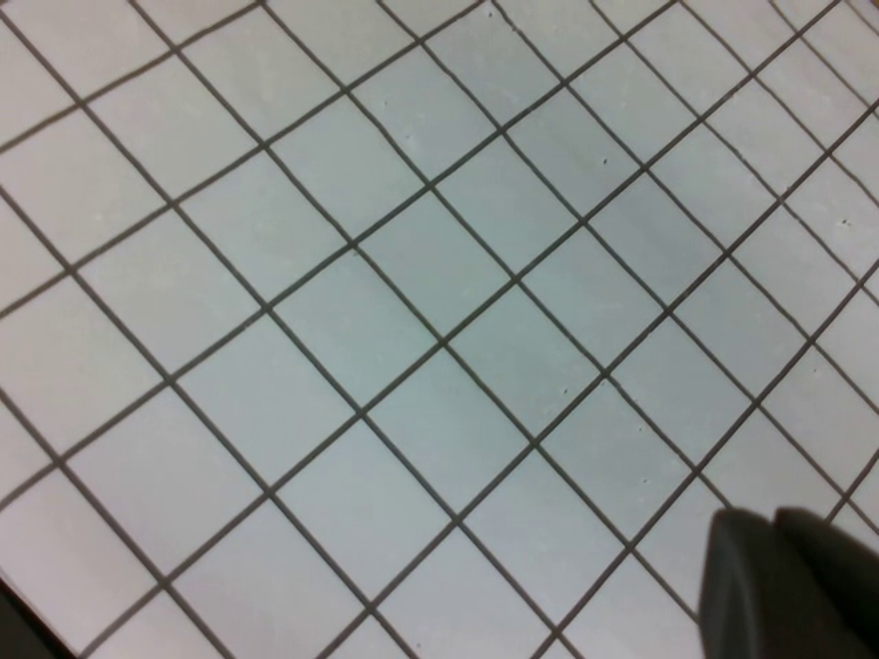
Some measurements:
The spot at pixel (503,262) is 0 millimetres above the countertop.
